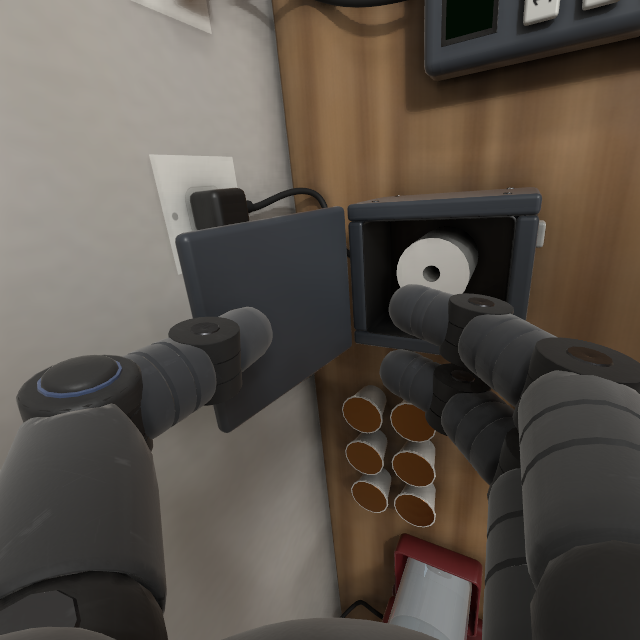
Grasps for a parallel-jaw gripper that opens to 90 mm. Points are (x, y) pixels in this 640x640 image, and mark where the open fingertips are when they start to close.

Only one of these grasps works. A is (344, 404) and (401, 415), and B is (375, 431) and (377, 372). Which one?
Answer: A

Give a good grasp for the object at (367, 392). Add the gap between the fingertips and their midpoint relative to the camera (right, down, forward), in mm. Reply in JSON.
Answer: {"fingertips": [[345, 384], [396, 418]], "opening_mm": 67, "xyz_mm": [57, 92, 399]}

